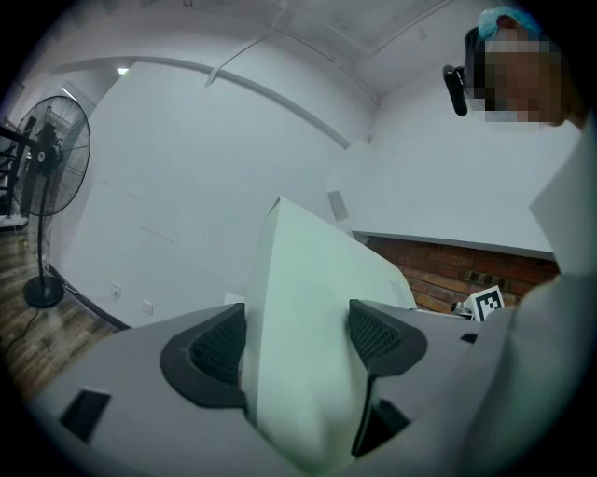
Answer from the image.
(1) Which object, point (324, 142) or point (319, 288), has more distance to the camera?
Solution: That's point (324, 142).
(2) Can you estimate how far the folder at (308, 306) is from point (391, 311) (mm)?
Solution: Roughly 49mm.
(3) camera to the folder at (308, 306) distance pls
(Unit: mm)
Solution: It's about 84mm away.
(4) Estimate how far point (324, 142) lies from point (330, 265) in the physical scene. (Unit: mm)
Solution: Best guess: 1262mm.
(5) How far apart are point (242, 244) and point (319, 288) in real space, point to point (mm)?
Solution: They're about 855mm apart.
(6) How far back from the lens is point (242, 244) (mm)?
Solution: Roughly 866mm from the viewpoint.
